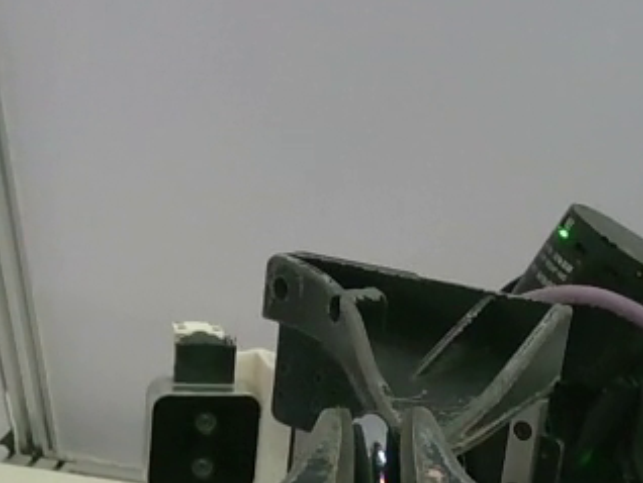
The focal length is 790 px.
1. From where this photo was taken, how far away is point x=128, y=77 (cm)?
71.7 cm.
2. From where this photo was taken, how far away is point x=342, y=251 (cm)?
73.3 cm.
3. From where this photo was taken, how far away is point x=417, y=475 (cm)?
10.2 cm.
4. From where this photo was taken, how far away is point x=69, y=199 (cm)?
77.6 cm.
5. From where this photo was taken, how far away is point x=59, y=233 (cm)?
79.2 cm.
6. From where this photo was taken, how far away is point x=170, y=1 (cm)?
68.5 cm.
